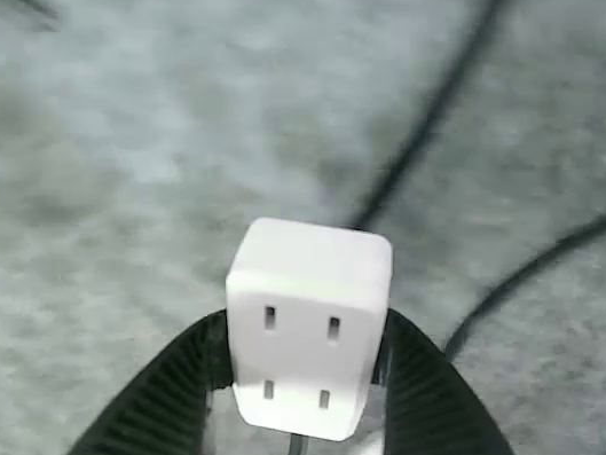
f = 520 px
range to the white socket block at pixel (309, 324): 11.1 cm.
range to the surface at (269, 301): 11.0 cm.
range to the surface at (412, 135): 13.9 cm.
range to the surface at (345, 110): 13.7 cm.
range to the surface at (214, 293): 16.9 cm.
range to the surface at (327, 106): 13.7 cm.
